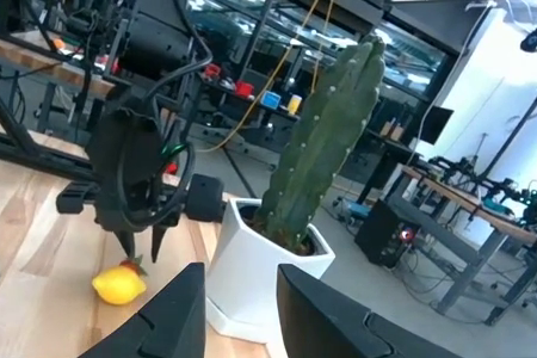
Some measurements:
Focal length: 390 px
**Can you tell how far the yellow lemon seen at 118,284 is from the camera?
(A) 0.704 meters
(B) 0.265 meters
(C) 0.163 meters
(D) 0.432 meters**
(D) 0.432 meters

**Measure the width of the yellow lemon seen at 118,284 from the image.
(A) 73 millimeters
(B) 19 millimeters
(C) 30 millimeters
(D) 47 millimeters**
(D) 47 millimeters

